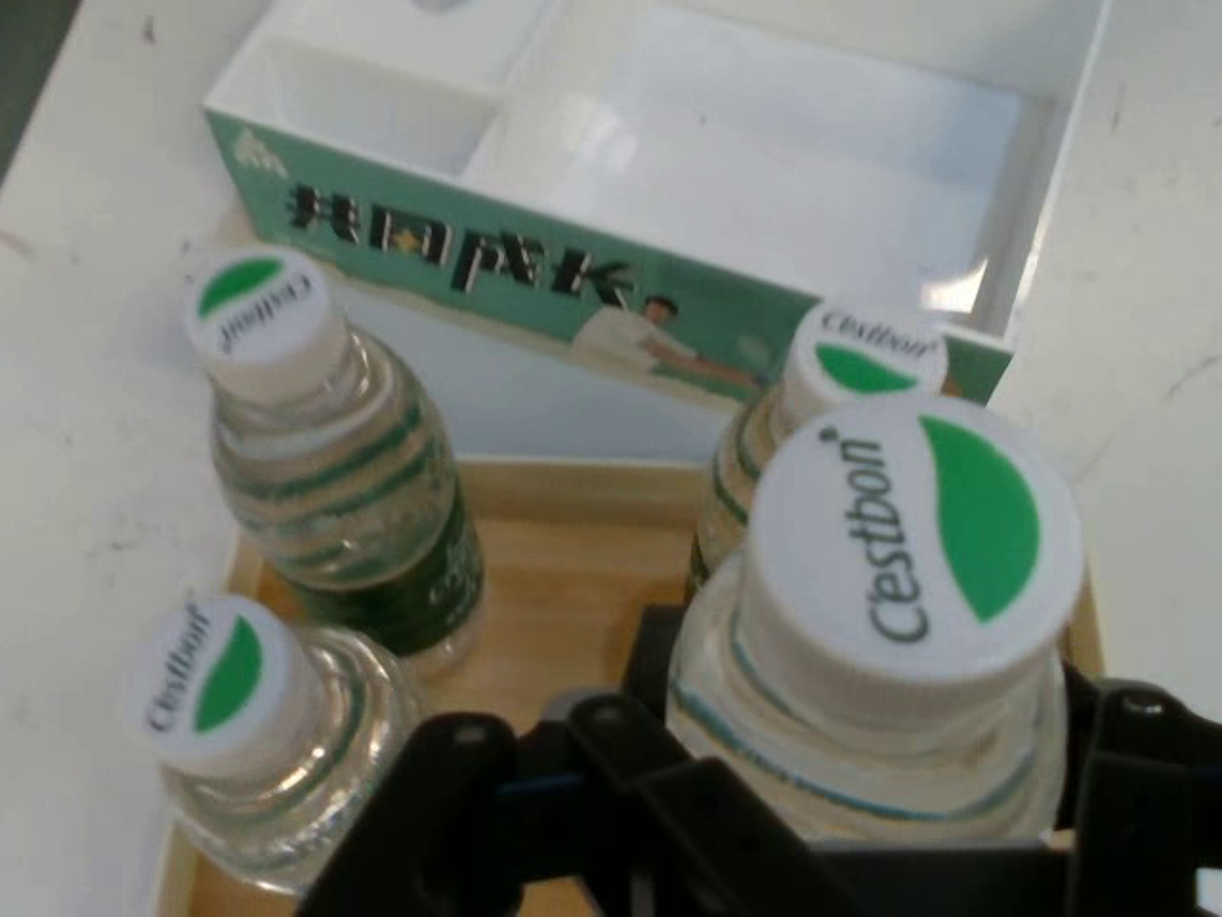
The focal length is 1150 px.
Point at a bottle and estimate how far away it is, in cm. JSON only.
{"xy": [333, 459], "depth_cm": 27.7}
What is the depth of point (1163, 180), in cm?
49.9
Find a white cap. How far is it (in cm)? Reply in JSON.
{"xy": [264, 325], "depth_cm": 25.0}
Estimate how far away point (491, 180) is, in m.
0.433
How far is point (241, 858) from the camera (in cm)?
24.5
